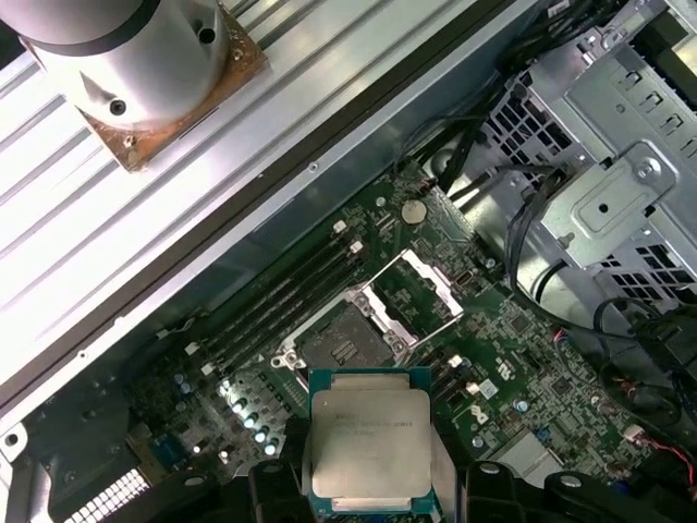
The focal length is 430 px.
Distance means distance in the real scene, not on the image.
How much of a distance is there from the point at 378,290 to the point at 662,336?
0.191m

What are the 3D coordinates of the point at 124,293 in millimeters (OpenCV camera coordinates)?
(-102, 13, 198)

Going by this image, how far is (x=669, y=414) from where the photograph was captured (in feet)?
1.070

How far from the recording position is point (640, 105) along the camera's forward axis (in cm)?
26.9

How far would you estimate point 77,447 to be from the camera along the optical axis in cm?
24.1

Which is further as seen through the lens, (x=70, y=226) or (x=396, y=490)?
(x=70, y=226)

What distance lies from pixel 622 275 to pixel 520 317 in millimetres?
86

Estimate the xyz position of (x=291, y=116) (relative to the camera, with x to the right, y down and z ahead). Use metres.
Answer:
(-0.048, -0.131, 0.378)

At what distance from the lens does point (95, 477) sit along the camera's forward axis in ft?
0.858

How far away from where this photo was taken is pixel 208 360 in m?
0.334

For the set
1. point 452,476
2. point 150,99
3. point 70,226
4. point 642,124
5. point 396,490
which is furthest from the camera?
point 70,226

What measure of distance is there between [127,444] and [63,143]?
26.5 cm

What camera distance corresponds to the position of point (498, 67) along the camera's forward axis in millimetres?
313

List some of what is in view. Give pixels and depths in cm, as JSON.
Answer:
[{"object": "cpu", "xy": [370, 447], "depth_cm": 15.1}, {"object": "green board", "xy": [513, 359], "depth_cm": 34.1}]

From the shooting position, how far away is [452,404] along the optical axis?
1.043ft

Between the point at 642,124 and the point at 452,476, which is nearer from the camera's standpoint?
the point at 452,476

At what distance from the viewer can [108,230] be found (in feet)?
1.229

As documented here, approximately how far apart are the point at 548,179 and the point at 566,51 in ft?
0.263
